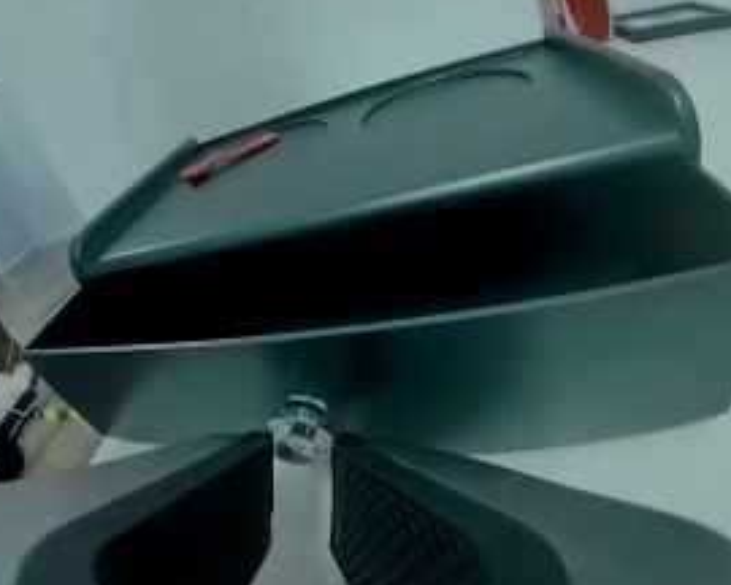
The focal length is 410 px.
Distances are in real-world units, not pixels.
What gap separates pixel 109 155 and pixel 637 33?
834 millimetres

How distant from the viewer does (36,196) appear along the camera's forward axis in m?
3.235

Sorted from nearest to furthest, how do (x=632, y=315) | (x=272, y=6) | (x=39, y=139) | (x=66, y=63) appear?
(x=632, y=315) < (x=272, y=6) < (x=66, y=63) < (x=39, y=139)

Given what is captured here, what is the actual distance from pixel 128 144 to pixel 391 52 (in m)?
0.486

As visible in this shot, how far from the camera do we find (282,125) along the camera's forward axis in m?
0.233

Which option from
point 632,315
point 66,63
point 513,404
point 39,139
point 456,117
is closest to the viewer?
point 632,315

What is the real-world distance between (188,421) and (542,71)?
208 millimetres

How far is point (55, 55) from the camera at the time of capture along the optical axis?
51.7 cm

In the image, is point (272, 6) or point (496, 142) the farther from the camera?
point (272, 6)

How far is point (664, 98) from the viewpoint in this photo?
0.346ft

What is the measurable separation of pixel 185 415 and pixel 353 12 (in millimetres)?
529

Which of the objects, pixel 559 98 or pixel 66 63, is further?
pixel 66 63

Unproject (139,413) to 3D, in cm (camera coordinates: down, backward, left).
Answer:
(4.9, -14.4, 8.7)

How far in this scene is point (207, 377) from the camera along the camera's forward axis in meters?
0.128

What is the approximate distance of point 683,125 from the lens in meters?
0.100

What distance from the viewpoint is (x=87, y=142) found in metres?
0.627

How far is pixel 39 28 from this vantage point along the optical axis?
1.583 feet

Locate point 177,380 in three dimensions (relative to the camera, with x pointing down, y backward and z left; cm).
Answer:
(3.1, -13.1, 6.4)

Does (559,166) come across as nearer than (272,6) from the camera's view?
Yes

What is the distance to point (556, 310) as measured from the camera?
0.108 m

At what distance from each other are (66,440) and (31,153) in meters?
3.110

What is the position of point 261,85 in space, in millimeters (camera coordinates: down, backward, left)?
(-306, -542, 150)

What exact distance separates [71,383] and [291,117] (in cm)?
19.4
